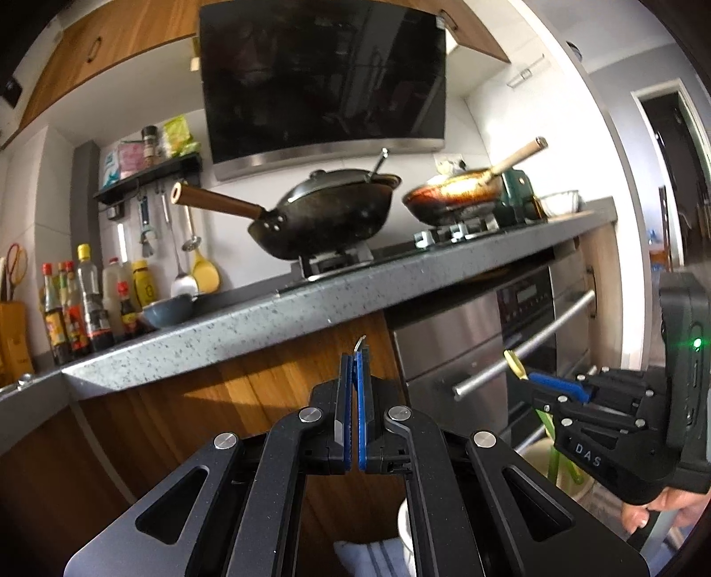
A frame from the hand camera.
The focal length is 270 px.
The surface at (195,99) appears at a camera distance of 653 mm.
The speckled grey counter at (311,306) appears at a camera distance of 289 mm.
The wooden cabinet at (248,377) appears at a camera distance of 293 mm.
The surface at (439,416) appears at a camera distance of 382 mm.
The surface at (214,137) appears at a camera distance of 651 mm.
The surface at (289,160) appears at a camera distance of 813 mm.
Seen from the camera, the surface at (239,271) lies at a depth of 810 mm.
